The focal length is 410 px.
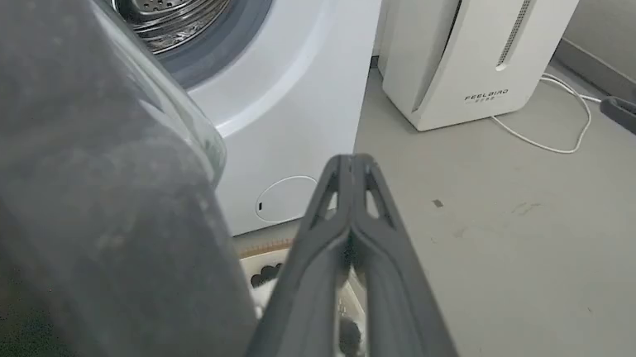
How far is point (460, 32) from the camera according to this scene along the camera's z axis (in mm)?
794

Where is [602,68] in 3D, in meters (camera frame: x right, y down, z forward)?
(0.990, -0.382, 1.281)

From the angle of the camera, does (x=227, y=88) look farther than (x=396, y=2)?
No

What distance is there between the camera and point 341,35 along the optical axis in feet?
1.68

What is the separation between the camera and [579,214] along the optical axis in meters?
0.85

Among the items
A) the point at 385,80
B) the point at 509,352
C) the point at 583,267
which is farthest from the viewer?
the point at 385,80

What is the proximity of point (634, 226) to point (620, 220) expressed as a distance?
32mm

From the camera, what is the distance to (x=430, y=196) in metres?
0.87

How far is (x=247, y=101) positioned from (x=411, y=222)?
42.9 centimetres

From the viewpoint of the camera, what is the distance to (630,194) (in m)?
0.90

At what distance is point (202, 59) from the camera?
494mm

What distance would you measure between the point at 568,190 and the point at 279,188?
0.69 m

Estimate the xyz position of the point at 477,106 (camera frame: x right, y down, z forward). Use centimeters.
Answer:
(41.1, -18.7, 100.5)

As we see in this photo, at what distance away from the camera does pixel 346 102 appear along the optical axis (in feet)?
1.97

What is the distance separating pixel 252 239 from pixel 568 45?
134.9cm

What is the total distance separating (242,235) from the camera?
2.434 feet

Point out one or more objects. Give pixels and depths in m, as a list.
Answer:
- white appliance (480, 21): 0.787 m

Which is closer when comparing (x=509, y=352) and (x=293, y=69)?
(x=293, y=69)
